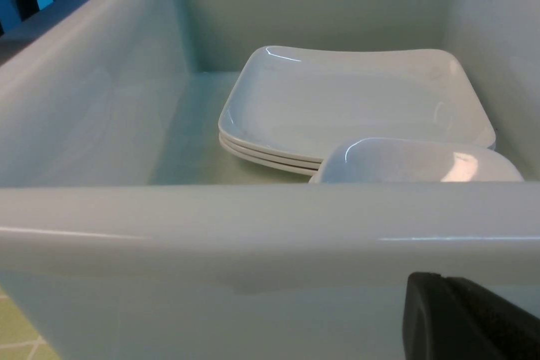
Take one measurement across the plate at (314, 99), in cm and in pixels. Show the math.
Real size ≈ 23.6 cm
Edges: (226, 102), (482, 107)
Apparent size = sqrt((482 - 226)^2 + (107 - 102)^2) = 256 px
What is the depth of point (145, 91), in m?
0.401
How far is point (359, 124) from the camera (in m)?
0.424
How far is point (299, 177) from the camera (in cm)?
37.2
